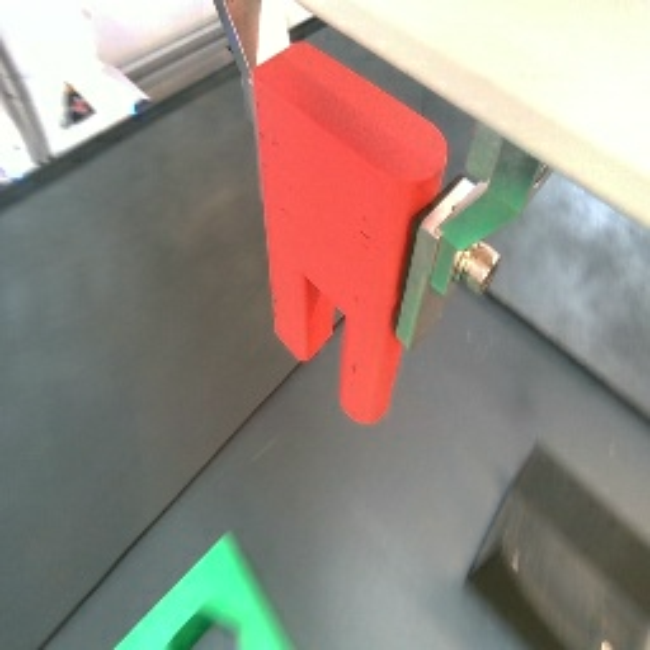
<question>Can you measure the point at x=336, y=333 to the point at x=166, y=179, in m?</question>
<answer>0.207</answer>
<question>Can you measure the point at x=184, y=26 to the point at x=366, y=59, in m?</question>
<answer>0.539</answer>
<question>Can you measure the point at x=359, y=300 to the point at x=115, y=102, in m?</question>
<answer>0.429</answer>
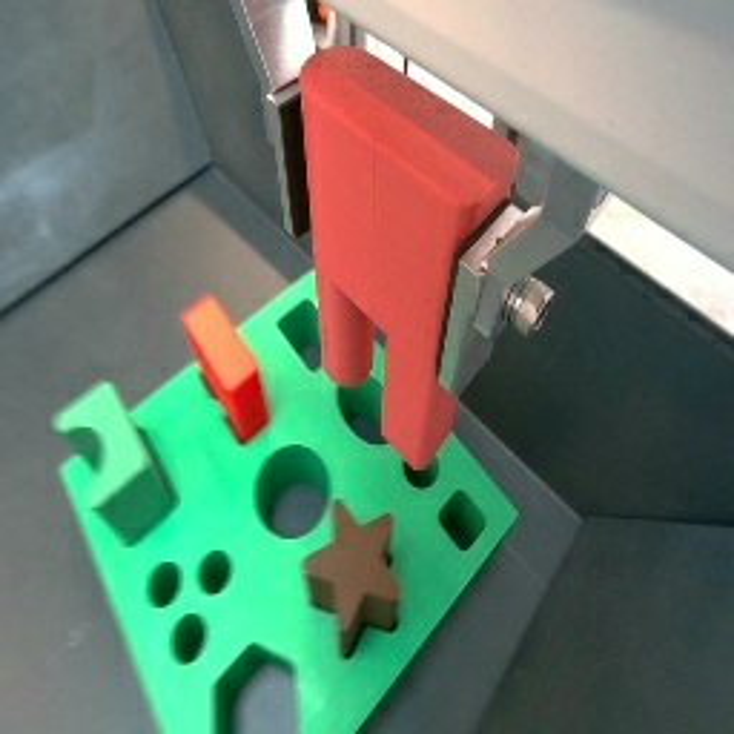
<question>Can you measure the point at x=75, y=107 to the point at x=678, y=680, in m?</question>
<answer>0.622</answer>
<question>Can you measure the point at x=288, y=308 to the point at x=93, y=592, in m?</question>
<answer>0.219</answer>
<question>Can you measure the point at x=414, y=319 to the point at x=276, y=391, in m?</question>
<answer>0.230</answer>
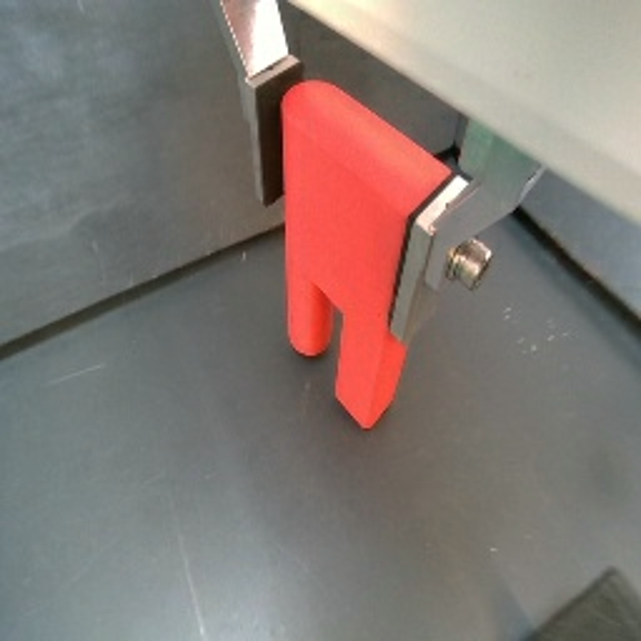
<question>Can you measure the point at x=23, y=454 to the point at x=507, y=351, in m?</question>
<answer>0.252</answer>
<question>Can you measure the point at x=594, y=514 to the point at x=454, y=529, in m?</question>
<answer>0.064</answer>
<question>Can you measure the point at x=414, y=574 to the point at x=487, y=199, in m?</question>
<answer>0.121</answer>
